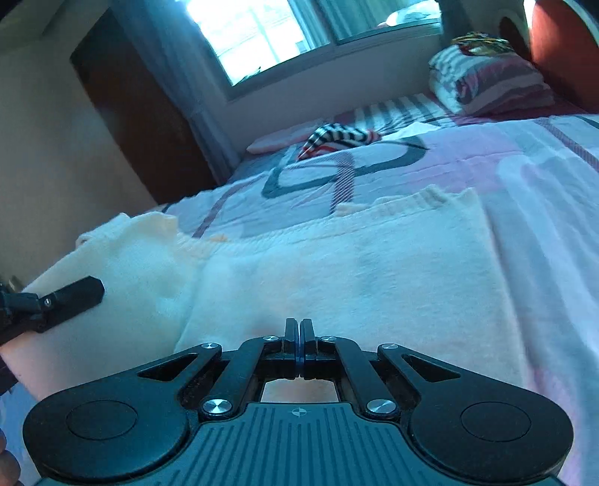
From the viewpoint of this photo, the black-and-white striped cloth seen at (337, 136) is 83.5 cm away.
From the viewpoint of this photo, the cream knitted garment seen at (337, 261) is 23.7 cm away.
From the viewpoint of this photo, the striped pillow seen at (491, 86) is 80.6 cm away.
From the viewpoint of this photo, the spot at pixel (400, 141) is 37.1 cm away.
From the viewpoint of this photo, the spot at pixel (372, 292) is 19.7 cm away.
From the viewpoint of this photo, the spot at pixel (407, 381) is 6.5 cm away.
